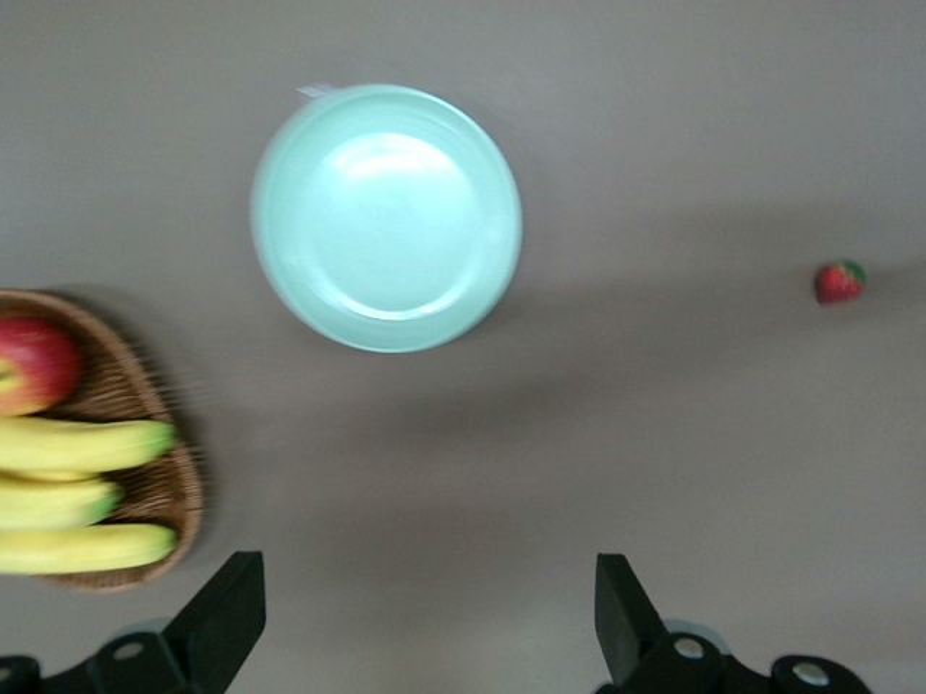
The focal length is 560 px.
### Measured only along the gripper's pointing direction, how far away from the fingertips is the strawberry?
~11.4 inches.

### left/right + up/down from the tool axis to the strawberry
Right by 12.1 inches, up by 3.8 inches.

### Camera view: the plate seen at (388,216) left or right of the gripper?
Left.

### how much further does the gripper need to advance to be level with the plate
~11.4 inches.

